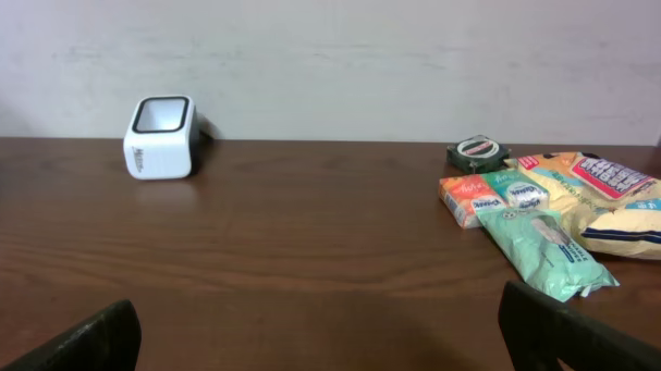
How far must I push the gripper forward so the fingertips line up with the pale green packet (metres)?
0.177 meters or so.

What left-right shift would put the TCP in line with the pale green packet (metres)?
Close to 0.212 meters right.

